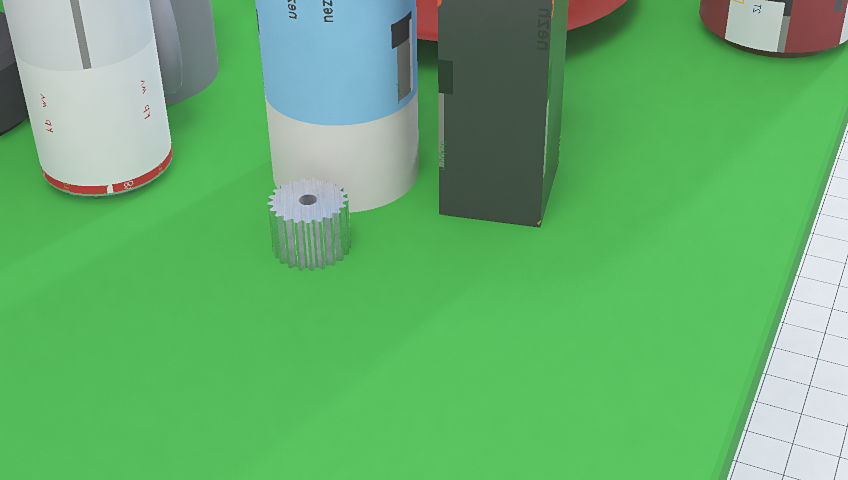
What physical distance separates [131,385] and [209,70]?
202 mm

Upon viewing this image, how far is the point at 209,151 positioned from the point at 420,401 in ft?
0.58

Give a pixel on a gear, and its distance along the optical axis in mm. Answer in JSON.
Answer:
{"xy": [309, 224], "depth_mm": 452}

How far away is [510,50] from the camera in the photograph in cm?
44.2

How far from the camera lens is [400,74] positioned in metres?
0.47

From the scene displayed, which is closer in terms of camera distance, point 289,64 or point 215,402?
point 215,402

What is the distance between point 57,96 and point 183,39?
0.303ft

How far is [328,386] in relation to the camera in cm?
41.5

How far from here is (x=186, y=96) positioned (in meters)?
0.57

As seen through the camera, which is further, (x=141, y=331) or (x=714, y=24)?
(x=714, y=24)

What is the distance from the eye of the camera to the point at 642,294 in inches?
17.76

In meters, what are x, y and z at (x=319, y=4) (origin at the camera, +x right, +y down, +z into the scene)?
(-0.037, -0.083, 0.441)

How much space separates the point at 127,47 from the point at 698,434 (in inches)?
9.83

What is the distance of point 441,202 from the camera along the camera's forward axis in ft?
1.60

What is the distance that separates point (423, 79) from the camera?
57.9cm

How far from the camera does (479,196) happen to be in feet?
1.58

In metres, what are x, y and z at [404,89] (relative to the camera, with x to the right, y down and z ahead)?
(-0.007, -0.057, 0.477)

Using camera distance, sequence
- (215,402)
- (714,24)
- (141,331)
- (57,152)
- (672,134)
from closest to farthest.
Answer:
(215,402)
(141,331)
(57,152)
(672,134)
(714,24)
